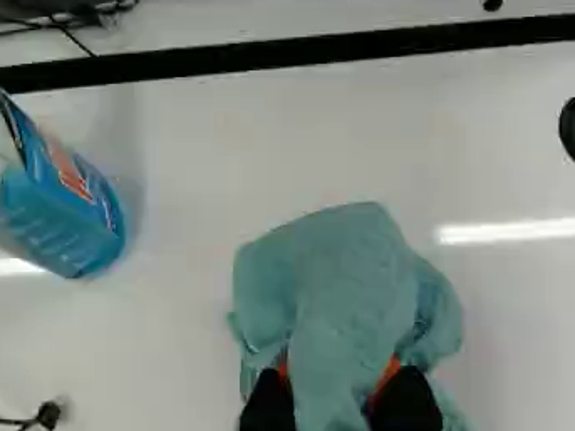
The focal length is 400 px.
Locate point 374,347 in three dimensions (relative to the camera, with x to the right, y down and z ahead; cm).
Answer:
(2.7, 4.2, 11.9)

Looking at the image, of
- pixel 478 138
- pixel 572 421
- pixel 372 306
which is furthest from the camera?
pixel 478 138

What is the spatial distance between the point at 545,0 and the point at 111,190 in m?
0.42

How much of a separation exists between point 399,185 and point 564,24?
0.741ft

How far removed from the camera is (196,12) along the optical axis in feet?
1.36

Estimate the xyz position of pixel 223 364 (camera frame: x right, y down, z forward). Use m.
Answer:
(-0.047, 0.109, 0.285)

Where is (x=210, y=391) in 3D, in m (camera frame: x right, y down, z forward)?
(-0.056, 0.126, 0.278)

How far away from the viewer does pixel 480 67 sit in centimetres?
36.4

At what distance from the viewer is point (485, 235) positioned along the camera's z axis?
0.30 meters

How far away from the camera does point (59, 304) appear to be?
320 mm

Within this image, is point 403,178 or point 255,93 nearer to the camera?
point 403,178

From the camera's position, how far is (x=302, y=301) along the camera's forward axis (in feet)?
0.43

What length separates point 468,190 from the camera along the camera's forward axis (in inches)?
12.60

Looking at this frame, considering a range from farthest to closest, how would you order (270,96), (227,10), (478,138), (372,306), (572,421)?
(227,10), (270,96), (478,138), (572,421), (372,306)

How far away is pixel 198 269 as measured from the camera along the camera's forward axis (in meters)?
0.32

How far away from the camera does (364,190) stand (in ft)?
1.08

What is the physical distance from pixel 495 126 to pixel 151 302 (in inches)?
12.39

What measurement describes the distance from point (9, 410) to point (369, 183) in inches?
12.51

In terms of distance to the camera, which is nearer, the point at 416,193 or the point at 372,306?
the point at 372,306

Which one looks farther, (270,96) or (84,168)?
(270,96)

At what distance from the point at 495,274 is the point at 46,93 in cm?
41.4

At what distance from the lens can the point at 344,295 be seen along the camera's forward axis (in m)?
0.13

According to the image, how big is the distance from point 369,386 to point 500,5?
38.7 cm
